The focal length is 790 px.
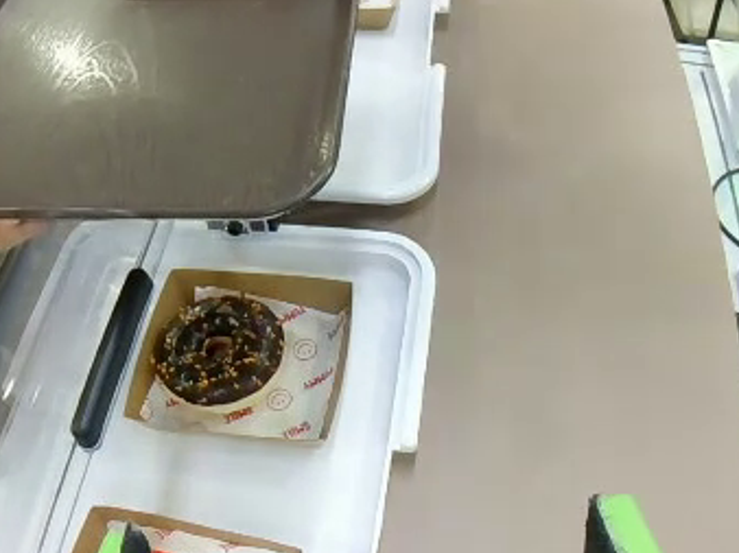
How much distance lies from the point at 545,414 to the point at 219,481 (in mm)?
231

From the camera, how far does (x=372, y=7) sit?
0.795 meters

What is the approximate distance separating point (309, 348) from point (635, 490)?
251 mm

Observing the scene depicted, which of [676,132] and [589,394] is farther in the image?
[676,132]

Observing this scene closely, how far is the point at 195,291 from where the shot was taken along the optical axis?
1.932 ft

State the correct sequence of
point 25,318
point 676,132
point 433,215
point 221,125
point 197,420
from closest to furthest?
point 221,125 < point 197,420 < point 25,318 < point 433,215 < point 676,132

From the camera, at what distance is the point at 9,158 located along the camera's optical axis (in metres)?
0.394

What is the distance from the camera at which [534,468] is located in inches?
20.53

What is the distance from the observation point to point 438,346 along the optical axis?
0.581 meters

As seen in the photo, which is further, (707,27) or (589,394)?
(707,27)

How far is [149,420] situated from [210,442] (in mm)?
46

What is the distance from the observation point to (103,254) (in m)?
0.622

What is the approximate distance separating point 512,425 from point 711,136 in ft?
1.892

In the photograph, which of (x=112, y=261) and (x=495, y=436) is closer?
(x=495, y=436)

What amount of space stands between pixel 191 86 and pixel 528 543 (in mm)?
349

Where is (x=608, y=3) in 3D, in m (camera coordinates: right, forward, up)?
(0.279, 0.851, 0.313)

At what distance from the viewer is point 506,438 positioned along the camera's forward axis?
53.6 cm

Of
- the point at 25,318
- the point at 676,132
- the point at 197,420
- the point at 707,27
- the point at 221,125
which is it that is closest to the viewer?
the point at 221,125

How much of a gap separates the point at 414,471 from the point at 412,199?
244 mm

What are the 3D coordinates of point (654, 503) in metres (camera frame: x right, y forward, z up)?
(0.197, 0.503, -0.153)

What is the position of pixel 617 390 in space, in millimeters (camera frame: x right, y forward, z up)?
(182, 556, -82)

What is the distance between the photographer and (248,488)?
19.87 inches

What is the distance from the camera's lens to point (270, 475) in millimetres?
510
